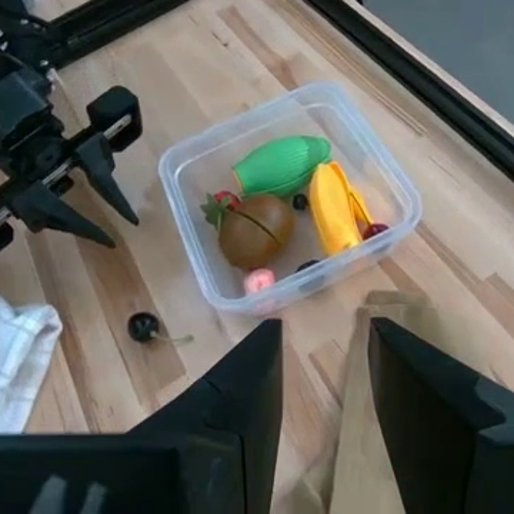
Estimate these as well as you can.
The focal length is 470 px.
<question>How far ahead along the tool axis is the dark berry at [299, 202] from the TCP, in inches? Digits only.</question>
<answer>12.0</answer>
